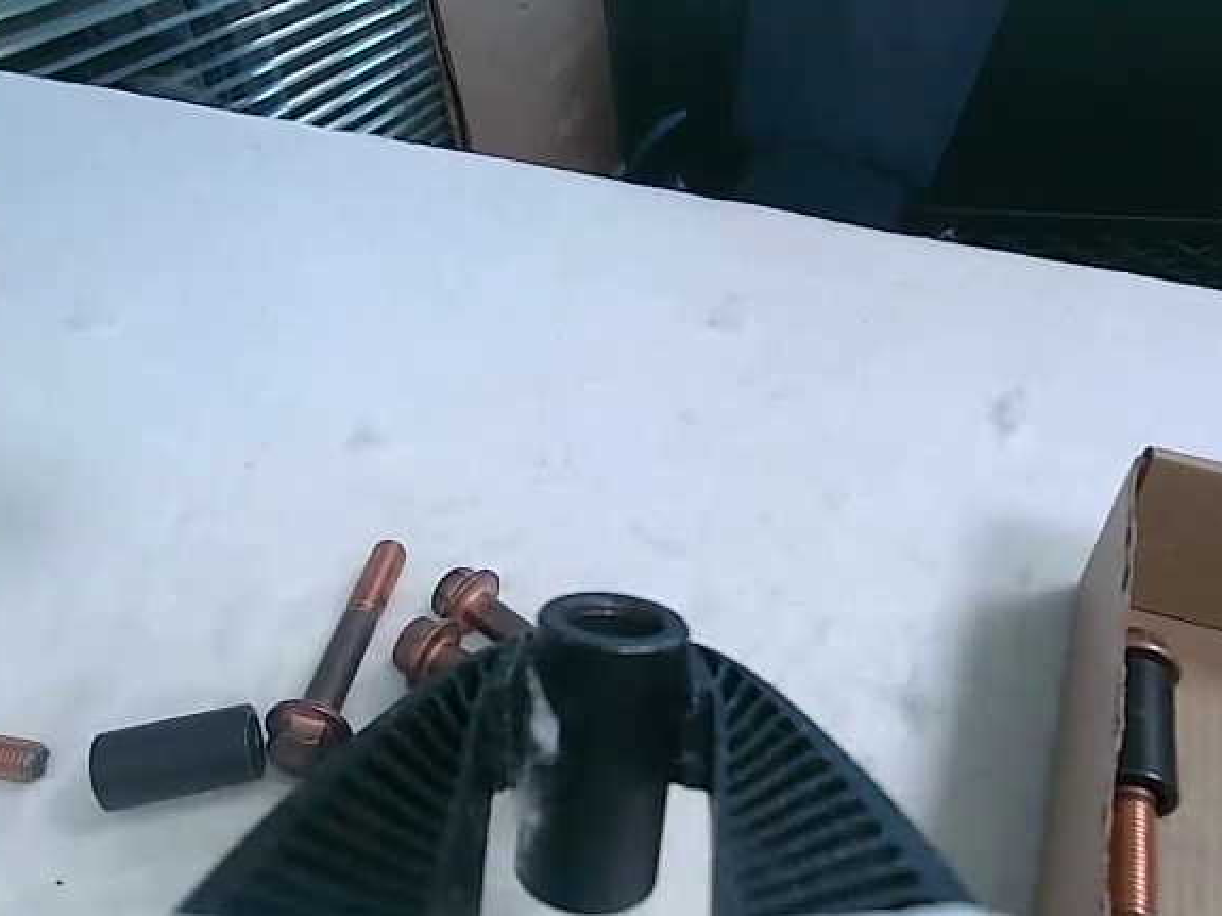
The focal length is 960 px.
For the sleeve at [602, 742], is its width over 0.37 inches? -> yep
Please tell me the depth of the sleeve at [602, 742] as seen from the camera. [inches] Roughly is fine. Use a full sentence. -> The estimated depth of the sleeve at [602, 742] from the camera is 5 inches.
